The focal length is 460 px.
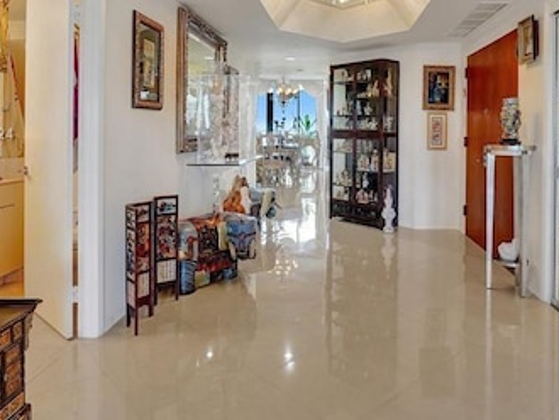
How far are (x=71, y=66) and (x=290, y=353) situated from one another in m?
2.31

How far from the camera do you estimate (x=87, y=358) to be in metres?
3.15

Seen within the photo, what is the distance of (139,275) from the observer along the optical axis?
353 cm

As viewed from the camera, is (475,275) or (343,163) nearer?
(475,275)

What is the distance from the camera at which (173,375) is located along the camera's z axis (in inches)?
114

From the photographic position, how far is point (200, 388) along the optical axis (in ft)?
8.92

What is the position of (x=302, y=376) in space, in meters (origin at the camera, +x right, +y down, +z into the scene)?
(0.15, 0.91, 2.78)

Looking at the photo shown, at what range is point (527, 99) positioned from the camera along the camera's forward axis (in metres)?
3.83

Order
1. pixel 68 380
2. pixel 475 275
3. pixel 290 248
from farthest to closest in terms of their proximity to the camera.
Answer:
pixel 290 248
pixel 475 275
pixel 68 380

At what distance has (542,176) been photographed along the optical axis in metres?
3.59

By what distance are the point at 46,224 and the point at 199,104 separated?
214 cm

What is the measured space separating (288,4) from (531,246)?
3.65 meters

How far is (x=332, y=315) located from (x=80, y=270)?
5.87 feet

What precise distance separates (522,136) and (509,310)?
1.57 metres

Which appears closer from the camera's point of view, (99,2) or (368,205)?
(99,2)

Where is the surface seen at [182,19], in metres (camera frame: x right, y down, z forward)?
(-0.92, -1.85, 4.31)

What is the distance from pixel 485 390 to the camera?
253cm

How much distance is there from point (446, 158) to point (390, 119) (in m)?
0.97

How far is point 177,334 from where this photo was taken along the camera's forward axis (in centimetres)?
341

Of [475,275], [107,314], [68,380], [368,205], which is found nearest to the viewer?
[68,380]

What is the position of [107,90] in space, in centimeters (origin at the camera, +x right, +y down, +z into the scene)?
(-116, -85, 323)

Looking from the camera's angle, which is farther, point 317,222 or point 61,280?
point 317,222

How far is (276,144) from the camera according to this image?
11742 mm
